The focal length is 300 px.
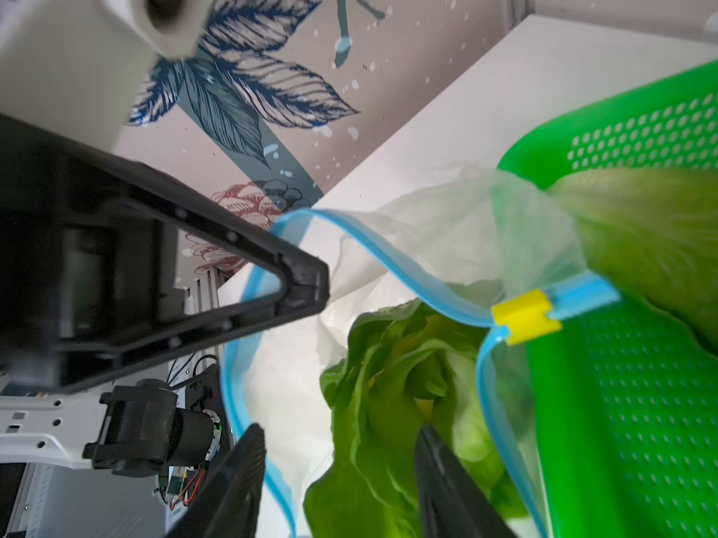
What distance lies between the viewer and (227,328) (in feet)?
0.301

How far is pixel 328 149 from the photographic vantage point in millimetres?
571

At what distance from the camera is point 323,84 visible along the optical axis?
498 mm

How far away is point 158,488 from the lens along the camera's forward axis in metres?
0.418

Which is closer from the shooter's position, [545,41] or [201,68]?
[201,68]

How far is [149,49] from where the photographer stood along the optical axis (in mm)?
103

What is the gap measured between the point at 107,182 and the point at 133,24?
0.052 m

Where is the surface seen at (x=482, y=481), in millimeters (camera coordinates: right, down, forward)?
(64, 104, 166)

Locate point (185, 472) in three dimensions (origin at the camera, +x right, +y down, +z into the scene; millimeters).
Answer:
(-245, 267, 408)

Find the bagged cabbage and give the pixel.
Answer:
(393, 373)

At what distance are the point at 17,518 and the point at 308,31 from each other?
0.991 meters

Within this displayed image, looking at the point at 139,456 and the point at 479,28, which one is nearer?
the point at 139,456

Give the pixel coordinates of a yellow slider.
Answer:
[524,316]

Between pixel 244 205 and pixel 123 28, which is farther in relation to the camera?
pixel 244 205

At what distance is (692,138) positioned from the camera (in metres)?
0.263

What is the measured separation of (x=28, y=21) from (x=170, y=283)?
76mm

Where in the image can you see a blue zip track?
(580, 293)

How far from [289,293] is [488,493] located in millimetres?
157

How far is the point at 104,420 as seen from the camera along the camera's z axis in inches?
11.79

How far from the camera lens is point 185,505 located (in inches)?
14.80
